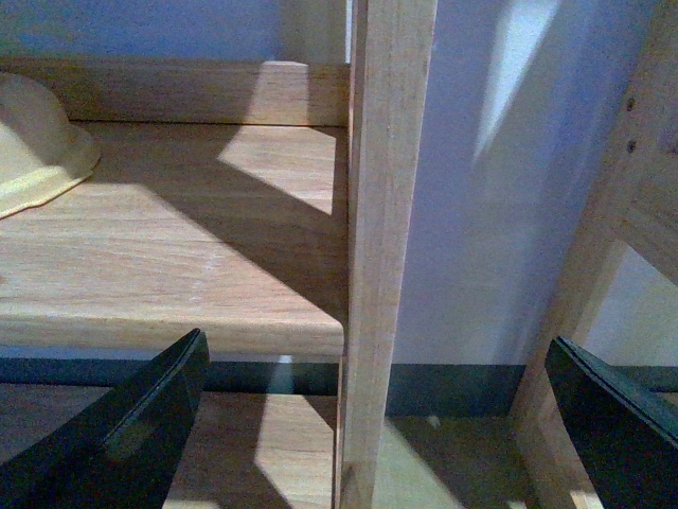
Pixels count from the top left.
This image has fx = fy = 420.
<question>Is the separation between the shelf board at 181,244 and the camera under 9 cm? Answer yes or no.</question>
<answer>no</answer>
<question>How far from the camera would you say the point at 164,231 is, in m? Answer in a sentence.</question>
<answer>The point at 164,231 has a depth from the camera of 0.236 m.</answer>
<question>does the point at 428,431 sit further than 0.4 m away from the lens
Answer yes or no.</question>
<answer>yes</answer>
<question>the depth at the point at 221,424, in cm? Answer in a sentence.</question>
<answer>The camera sees the point at 221,424 at a depth of 56.9 cm.</answer>
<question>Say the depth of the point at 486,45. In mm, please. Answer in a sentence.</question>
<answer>From the lens, the point at 486,45 is about 424 mm away.</answer>
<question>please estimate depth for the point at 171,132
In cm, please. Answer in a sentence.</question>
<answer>The depth of the point at 171,132 is 37.2 cm.</answer>
